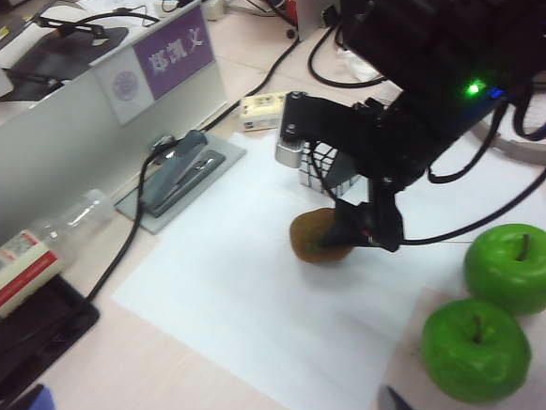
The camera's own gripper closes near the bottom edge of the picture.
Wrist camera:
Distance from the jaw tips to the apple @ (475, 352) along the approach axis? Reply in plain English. Roughly 17.2cm ahead of the tips.
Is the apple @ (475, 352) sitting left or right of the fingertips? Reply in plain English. I'd say right.
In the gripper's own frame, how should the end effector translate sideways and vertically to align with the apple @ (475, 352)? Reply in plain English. It's 17.6cm to the right and 16.4cm down in the gripper's frame.
